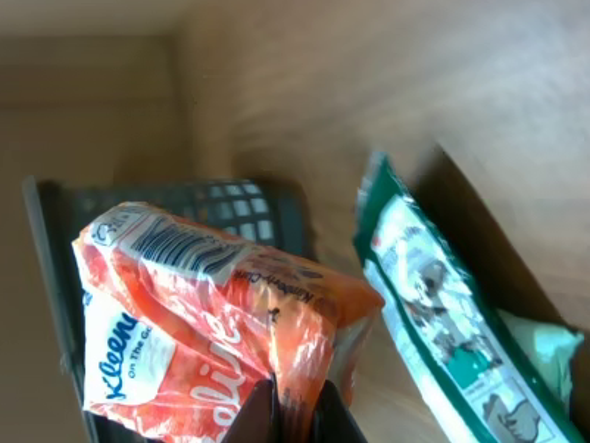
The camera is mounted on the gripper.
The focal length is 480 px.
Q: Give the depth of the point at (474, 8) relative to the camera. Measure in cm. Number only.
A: 31.4
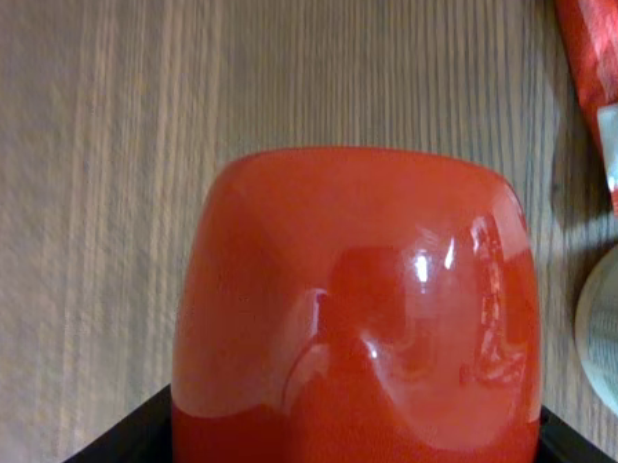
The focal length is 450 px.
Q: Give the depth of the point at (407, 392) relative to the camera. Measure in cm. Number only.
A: 5.9
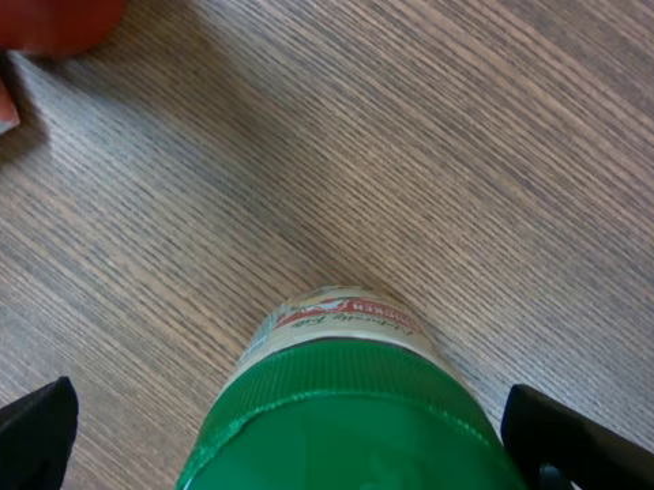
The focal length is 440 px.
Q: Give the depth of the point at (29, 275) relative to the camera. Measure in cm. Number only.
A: 15.5
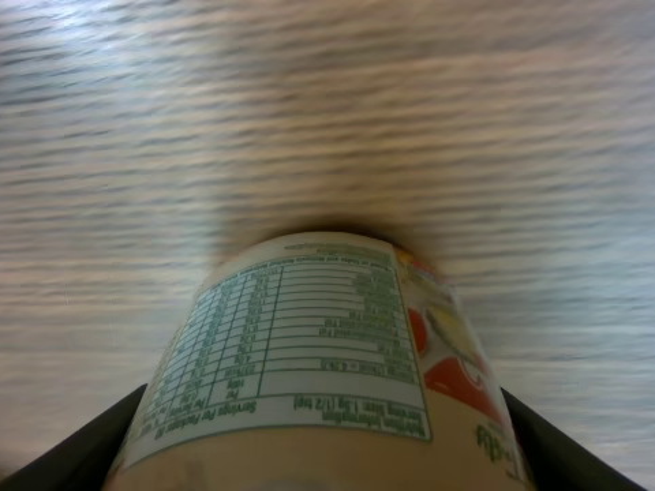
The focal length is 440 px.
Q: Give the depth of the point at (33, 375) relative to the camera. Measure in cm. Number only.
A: 13.4
